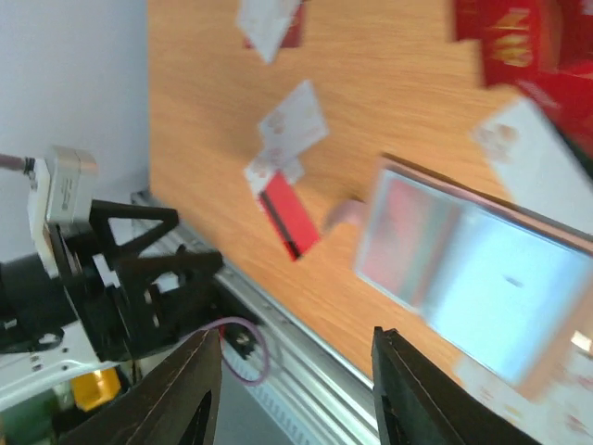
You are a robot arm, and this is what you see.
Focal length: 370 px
The depth of the point at (115, 154) exceeds that of the point at (310, 425) by 0.247 meters.
As for the point at (394, 121) and the point at (410, 376), the farther away is the point at (394, 121).
In camera coordinates, the point at (258, 397) has a depth of 0.479 meters.
Seen from the camera, the point at (226, 331) lies at a depth of 0.492 meters.
